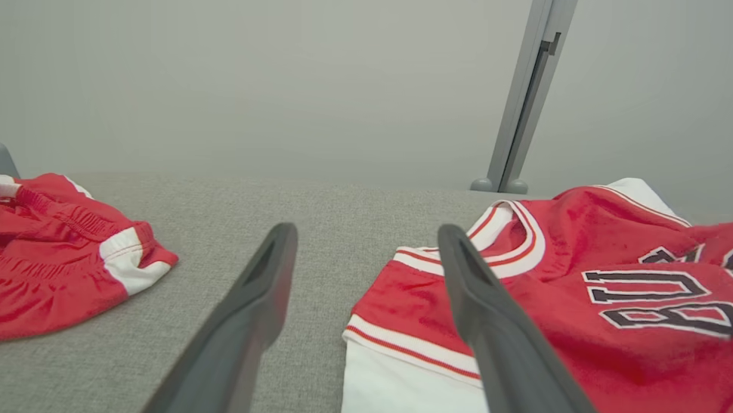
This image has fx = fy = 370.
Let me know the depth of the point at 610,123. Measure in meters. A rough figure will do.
The camera is 0.63 meters from the point at 610,123.
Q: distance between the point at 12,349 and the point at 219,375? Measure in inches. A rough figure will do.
9 inches or so.
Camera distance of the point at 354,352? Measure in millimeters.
Somewhere near 205 millimeters.
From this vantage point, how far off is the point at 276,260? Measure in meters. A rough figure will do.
I'd say 0.09 meters.
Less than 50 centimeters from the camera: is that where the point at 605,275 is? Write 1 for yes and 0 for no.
1
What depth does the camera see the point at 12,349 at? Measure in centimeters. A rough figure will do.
Maybe 21 centimeters.
